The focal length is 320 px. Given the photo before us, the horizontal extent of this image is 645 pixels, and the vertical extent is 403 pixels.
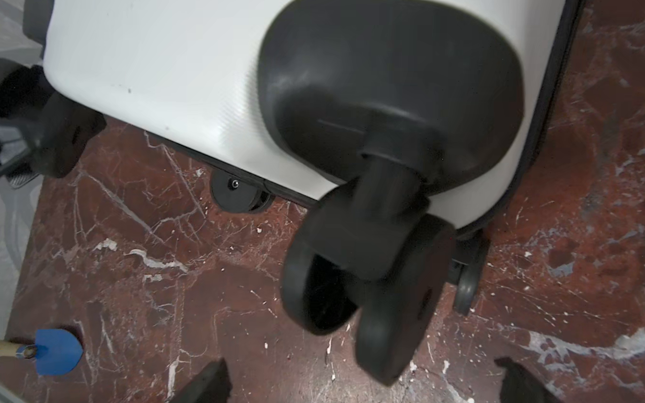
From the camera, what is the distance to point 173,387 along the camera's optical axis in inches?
16.10

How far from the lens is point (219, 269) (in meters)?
0.40

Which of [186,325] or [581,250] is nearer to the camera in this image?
[581,250]

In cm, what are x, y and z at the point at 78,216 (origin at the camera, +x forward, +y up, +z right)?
(55.7, -2.1, -37.8)

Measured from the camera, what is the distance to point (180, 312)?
1.376 feet

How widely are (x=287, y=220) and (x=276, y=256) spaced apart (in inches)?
1.51

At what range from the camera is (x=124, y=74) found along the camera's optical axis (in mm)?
168

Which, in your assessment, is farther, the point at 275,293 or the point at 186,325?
the point at 186,325

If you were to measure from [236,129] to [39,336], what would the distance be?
1.971 ft

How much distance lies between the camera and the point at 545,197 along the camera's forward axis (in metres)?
0.24

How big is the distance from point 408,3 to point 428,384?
0.28 meters

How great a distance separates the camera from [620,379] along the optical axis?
207mm

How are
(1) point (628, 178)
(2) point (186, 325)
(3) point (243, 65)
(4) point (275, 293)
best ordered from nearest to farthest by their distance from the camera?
(3) point (243, 65) < (1) point (628, 178) < (4) point (275, 293) < (2) point (186, 325)

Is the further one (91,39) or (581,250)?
(581,250)

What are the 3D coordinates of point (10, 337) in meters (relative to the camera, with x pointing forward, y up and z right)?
(0.601, -0.207, -0.507)

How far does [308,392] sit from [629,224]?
1.001ft

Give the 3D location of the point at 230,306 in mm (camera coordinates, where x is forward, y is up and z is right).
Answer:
(384, -110, -101)

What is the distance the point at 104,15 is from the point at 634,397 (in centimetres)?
39.2

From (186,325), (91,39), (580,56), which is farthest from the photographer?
(186,325)

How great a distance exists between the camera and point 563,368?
0.735ft

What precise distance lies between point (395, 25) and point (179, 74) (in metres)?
0.10

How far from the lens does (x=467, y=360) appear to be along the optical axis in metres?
0.26

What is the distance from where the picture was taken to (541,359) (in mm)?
232
